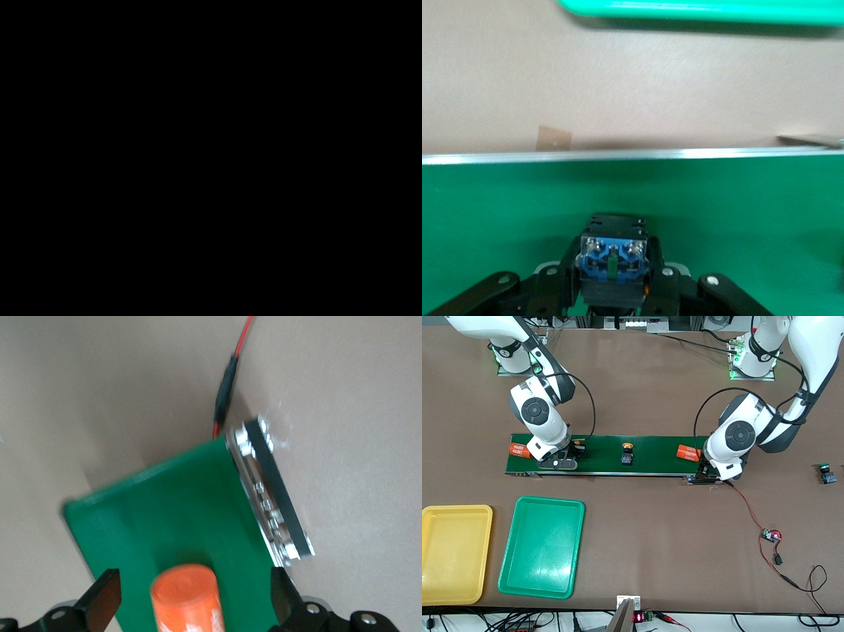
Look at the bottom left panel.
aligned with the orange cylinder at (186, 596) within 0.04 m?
Yes.

